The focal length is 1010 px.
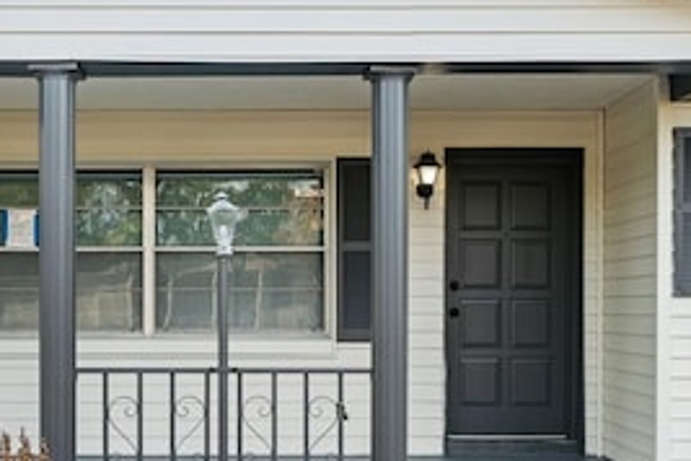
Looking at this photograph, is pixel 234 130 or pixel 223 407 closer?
pixel 223 407

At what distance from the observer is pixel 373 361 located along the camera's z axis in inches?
210

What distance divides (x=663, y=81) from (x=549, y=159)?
1.29 m

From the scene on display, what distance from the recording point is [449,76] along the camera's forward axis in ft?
19.7

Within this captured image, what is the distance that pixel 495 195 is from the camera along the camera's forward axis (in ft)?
25.3

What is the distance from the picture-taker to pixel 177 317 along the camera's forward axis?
7466mm

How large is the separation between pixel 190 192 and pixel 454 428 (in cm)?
265

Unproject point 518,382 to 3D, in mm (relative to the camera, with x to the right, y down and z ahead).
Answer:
(1279, 1133, 7691)

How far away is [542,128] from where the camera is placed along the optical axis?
763cm

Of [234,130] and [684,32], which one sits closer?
[684,32]

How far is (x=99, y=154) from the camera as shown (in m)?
7.32

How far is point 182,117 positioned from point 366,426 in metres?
2.60

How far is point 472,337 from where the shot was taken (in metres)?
7.66

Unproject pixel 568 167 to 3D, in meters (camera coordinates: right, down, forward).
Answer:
(1.64, -0.47, 7.73)

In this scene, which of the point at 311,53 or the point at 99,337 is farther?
the point at 99,337

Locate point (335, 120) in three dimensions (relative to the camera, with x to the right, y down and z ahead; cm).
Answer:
(-9, -81, 749)

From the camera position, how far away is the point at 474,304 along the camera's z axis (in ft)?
25.1

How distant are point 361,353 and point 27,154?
2.86 m

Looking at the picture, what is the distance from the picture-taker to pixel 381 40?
17.4ft

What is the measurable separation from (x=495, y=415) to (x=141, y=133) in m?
3.38

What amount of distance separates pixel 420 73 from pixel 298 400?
2.96m
